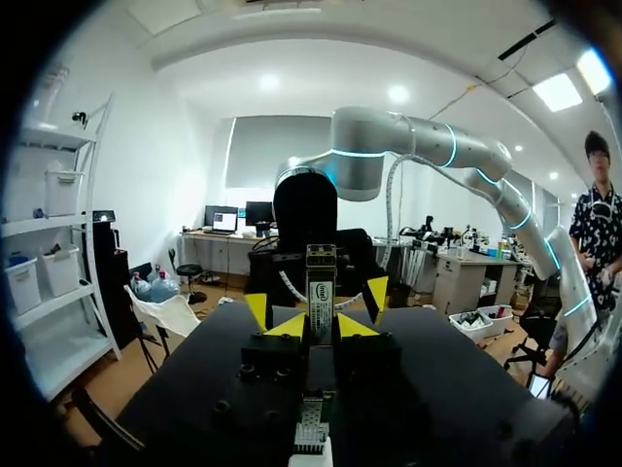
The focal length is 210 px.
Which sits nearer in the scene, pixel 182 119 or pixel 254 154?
pixel 182 119

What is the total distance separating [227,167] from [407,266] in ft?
9.921

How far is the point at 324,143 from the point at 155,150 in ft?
7.617

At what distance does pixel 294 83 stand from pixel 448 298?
9.454 feet

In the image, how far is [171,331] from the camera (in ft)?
1.755

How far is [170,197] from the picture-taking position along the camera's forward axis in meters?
2.077

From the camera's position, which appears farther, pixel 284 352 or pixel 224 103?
pixel 224 103

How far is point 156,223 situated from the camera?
1.872 m

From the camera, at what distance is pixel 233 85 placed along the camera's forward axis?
6.127 ft

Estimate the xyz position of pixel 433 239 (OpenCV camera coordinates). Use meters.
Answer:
(1.184, 0.019, 1.906)

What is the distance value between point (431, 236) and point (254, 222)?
7.136 ft

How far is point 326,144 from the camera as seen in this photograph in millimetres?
2808

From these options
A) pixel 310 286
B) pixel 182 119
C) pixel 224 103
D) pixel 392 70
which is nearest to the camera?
pixel 310 286

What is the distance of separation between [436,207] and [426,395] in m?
3.150

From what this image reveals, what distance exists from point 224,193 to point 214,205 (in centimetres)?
25.5

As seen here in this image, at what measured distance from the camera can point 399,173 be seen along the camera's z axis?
2848 mm

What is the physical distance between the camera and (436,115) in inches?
82.71

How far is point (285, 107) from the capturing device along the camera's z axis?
2.533 m

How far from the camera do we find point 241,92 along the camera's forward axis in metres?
2.075

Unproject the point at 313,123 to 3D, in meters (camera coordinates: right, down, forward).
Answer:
(-0.108, -1.750, 2.771)

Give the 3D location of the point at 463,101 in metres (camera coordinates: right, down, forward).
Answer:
(1.703, -1.627, 1.579)

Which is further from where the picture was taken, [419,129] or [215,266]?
[215,266]

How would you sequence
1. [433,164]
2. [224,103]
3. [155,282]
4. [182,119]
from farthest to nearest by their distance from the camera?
[224,103]
[182,119]
[155,282]
[433,164]
